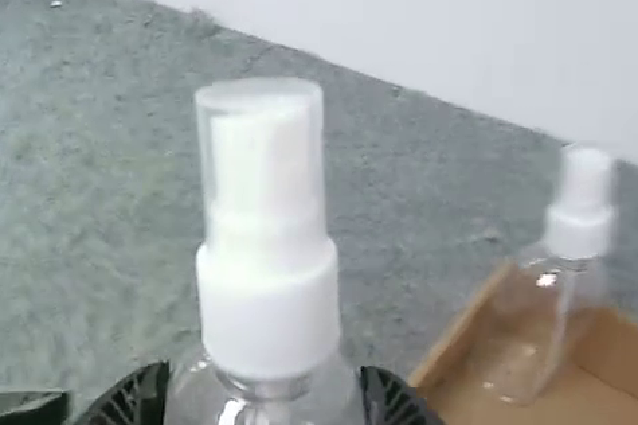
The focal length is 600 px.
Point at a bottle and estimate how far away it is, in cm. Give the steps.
Location: (547, 299)
Opposite edges: (516, 258), (604, 300)
Apparent span = sqrt((604 - 516)^2 + (300 - 258)^2) = 98 px
Physical span: about 4.9 cm
Depth = focal length * physical span / apparent span = 600 * 4.9 / 98 = 30.0 cm
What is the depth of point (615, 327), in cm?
34.9
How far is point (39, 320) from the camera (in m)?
0.395
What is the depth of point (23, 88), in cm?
54.5
